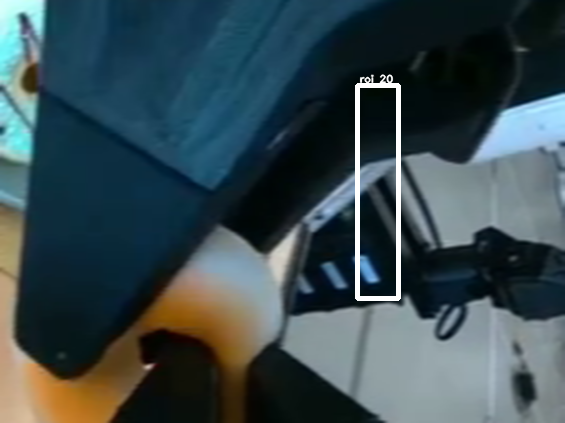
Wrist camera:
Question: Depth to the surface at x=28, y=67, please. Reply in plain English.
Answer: The surface at x=28, y=67 has a depth from the camera of 0.287 metres.

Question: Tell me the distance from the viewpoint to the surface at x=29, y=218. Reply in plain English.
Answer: The photo places the surface at x=29, y=218 at a depth of 0.084 metres.

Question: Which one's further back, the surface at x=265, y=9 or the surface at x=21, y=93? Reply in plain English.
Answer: Of the surface at x=265, y=9 and the surface at x=21, y=93, the camera is farther from the surface at x=21, y=93.

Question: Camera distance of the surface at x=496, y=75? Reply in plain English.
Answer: The distance between the lens and the surface at x=496, y=75 is 0.130 metres.

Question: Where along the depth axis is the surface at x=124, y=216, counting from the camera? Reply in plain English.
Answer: The range from the camera to the surface at x=124, y=216 is 0.081 metres.

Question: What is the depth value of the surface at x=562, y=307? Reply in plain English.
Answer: The camera is separated from the surface at x=562, y=307 by 0.711 metres.

